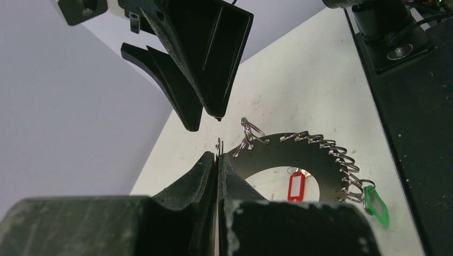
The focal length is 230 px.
1. sideways offset the green tag at (x=375, y=205) vs gripper
Measure in mm. No need to be exact.
About 146 mm right.
2. how far till the fingertips are even with the red plastic tag at (x=296, y=188)
Measure in mm. No need to be exact.
Around 59 mm to go.
3. Is the tool tip left of the red plastic tag at (x=296, y=188)? Write 1 for yes and 0 for no.
1
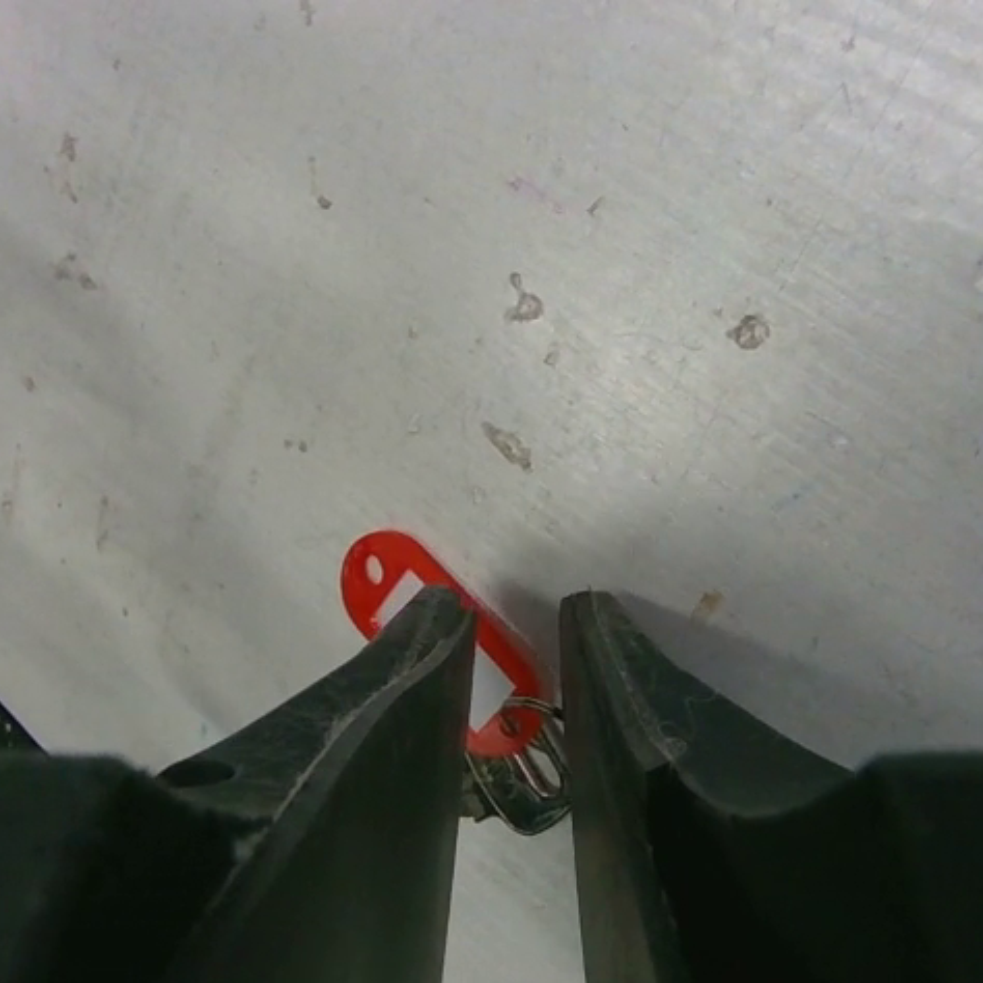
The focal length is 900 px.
4. sideways offset the red tag vs gripper
Measure in mm. No need to be exact.
About 24 mm left.
5. how far till the fingertips are even with the red tag
Measure in mm. No need to be exact.
Around 17 mm to go.
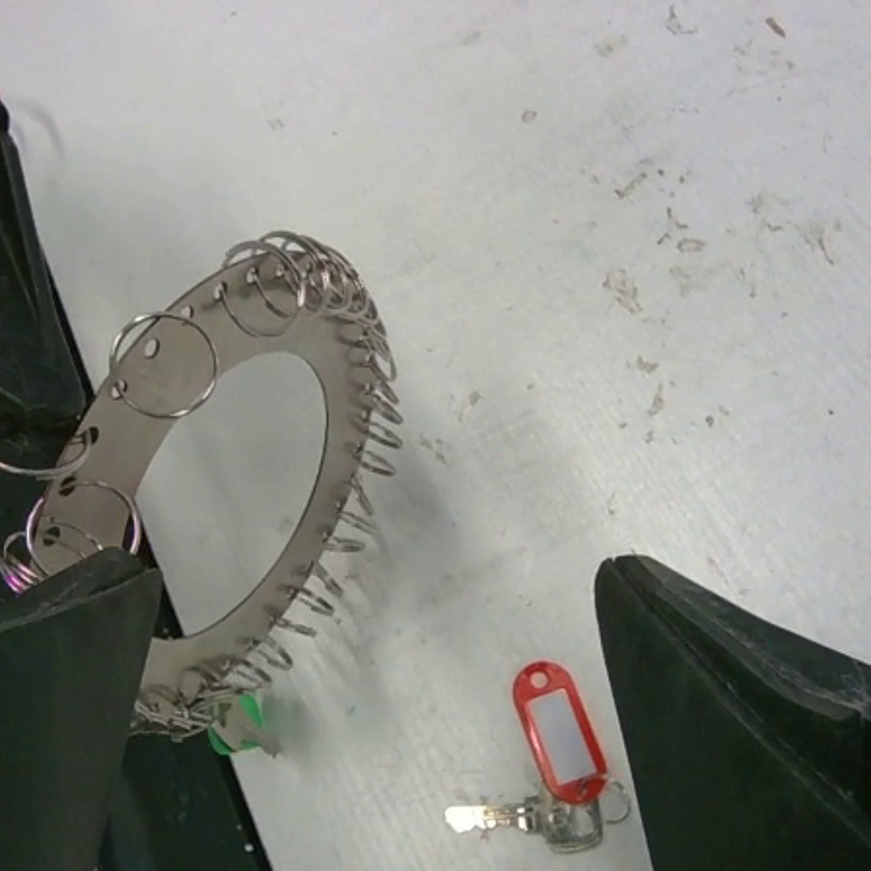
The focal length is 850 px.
6. sideways offset the red tag at (x=562, y=743) vs gripper
Measure in mm. No need to be exact.
About 64 mm right.
7. how far till the fingertips are even with the red tag at (x=562, y=743)
Measure in mm. No need to be exact.
Around 32 mm to go.
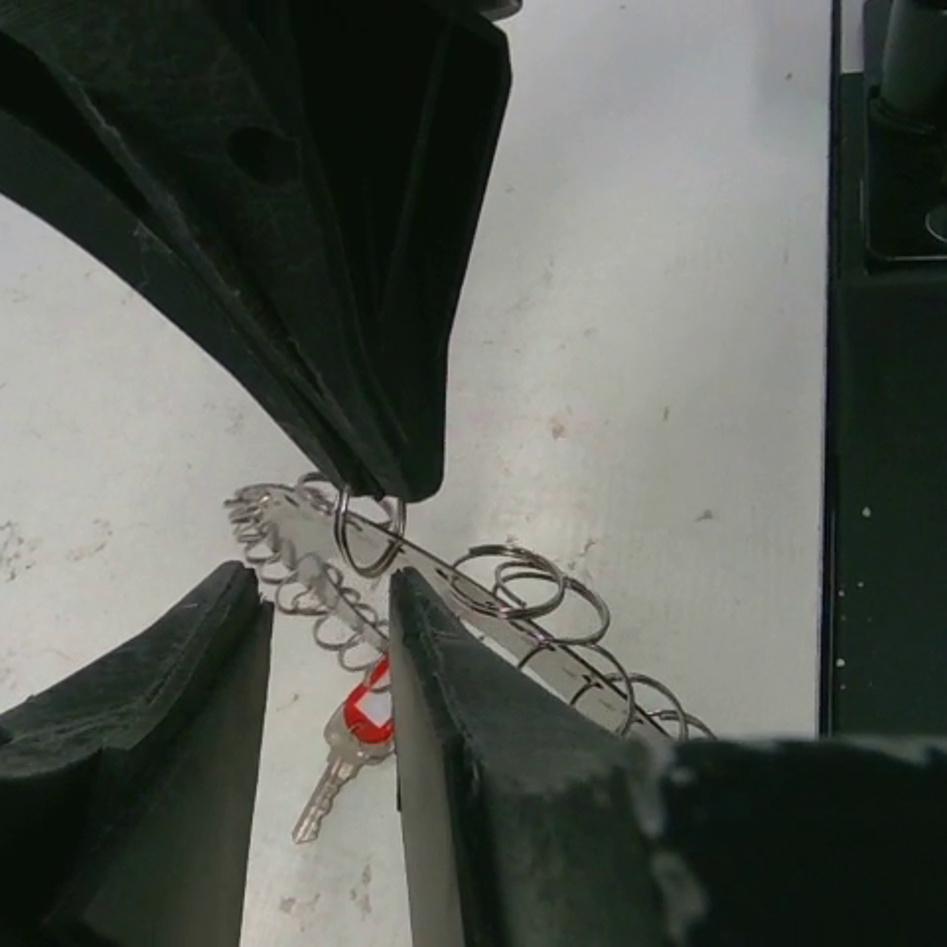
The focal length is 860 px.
8. sideways offset the red-tagged key at (x=369, y=721) vs gripper
Measure in mm. No need to be exact.
About 12 mm right.
9. how far till the fingertips are even with the red-tagged key at (x=369, y=721)
Measure in mm. No need to be exact.
Around 46 mm to go.
